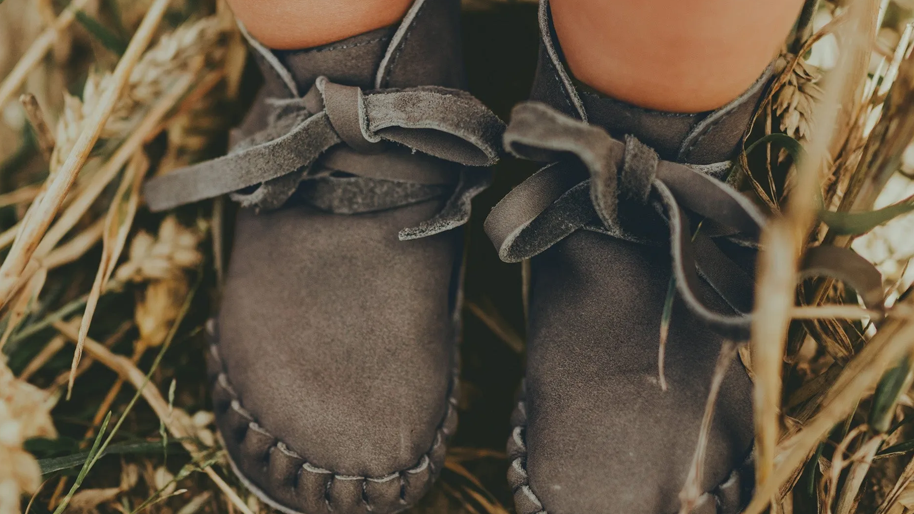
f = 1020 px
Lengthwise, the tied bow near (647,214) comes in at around 9.2 centimetres.
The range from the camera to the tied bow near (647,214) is 24.1 centimetres.
